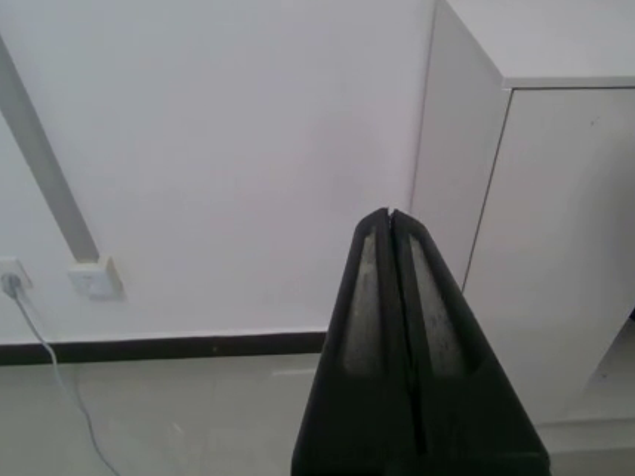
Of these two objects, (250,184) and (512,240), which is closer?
(512,240)

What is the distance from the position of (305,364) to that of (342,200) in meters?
0.46

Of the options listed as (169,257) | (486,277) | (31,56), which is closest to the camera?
(486,277)

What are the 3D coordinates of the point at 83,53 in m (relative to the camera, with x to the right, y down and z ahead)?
(-0.318, -0.252, 0.688)

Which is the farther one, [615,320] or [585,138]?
[615,320]

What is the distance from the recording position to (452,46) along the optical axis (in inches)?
21.92

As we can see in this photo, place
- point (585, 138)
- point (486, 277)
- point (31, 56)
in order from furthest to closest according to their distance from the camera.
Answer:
point (31, 56) > point (486, 277) > point (585, 138)

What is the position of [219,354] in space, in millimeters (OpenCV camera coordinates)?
(-226, 272, 1146)

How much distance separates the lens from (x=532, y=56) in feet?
1.40

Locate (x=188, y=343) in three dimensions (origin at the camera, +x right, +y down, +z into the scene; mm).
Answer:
(-290, 241, 1119)

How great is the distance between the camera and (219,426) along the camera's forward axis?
104.2 cm

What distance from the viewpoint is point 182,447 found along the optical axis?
101.7cm

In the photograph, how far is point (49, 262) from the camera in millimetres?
957

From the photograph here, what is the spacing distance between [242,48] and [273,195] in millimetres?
258

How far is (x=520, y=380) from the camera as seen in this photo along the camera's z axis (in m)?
0.74

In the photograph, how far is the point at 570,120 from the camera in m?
0.42

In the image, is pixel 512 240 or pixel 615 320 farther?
pixel 615 320

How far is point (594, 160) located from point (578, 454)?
30.95 inches

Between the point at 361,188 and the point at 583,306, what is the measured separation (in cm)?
39.9

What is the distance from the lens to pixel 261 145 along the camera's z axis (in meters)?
0.79

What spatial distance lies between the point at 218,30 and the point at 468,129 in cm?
37.2

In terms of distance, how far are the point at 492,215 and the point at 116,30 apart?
54.4 centimetres

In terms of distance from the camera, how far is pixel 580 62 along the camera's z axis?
0.41 m
